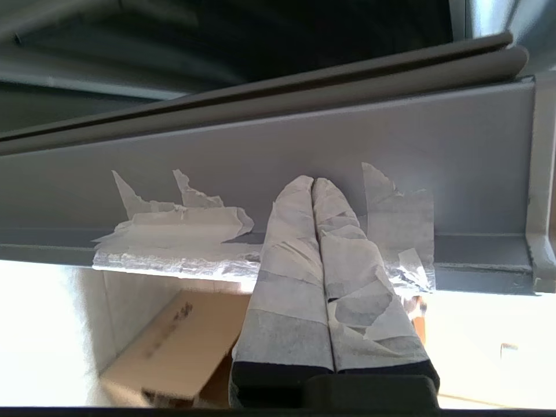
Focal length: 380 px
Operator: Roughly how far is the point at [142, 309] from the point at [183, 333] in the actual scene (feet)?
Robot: 0.6 feet.
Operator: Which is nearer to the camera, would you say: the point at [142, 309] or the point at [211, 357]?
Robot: The point at [211, 357].
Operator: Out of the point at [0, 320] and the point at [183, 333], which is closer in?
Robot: The point at [0, 320].
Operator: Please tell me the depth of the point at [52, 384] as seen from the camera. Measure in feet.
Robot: 3.9 feet.
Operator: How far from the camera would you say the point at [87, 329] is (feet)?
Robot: 4.2 feet.
